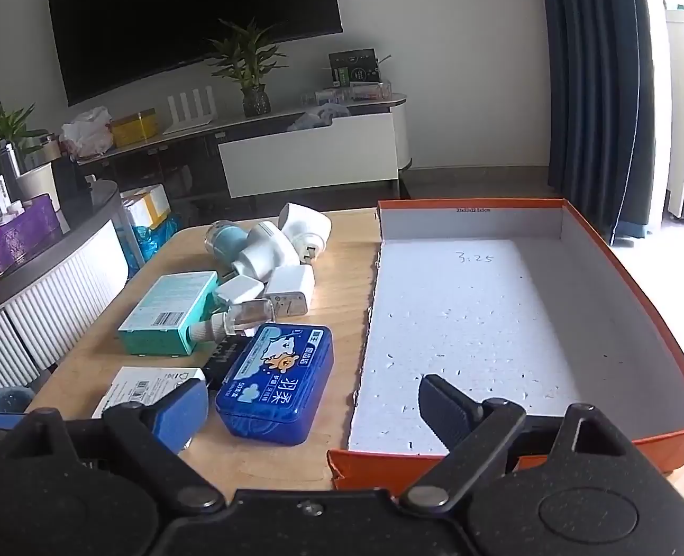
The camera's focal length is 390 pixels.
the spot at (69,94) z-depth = 144 cm
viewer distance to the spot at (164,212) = 137 cm
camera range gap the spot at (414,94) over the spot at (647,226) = 46 cm
